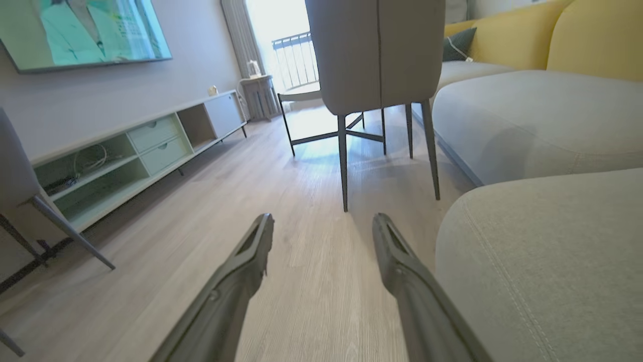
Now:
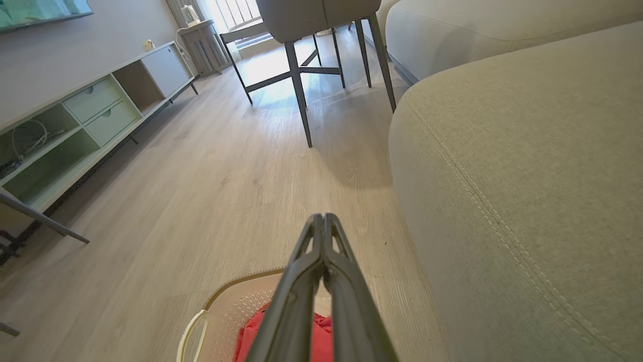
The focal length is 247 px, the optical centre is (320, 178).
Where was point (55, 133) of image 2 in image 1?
[113, 157]
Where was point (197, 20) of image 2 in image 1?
[258, 74]
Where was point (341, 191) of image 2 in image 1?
[374, 273]
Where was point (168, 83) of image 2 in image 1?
[222, 126]
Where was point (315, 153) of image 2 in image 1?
[350, 219]
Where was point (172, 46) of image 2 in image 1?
[232, 94]
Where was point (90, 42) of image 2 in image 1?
[164, 82]
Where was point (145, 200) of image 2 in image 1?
[176, 236]
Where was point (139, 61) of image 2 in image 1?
[202, 104]
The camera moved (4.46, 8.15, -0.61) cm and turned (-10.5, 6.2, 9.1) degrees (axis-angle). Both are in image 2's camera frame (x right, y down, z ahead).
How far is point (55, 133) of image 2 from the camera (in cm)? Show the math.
In image 1: (113, 157)
Lens distortion: too large to triangulate
Estimated depth ≈ 134.8 cm
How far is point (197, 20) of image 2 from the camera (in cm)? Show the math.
In image 1: (258, 74)
Lens distortion: small
Corrected for the turn = (258, 74) rotated by (10.5, -6.2, -9.1) degrees = (199, 26)
Disparity in y = 26 − 20 = 6 px, too small to triangulate
Estimated depth ≈ 288.3 cm
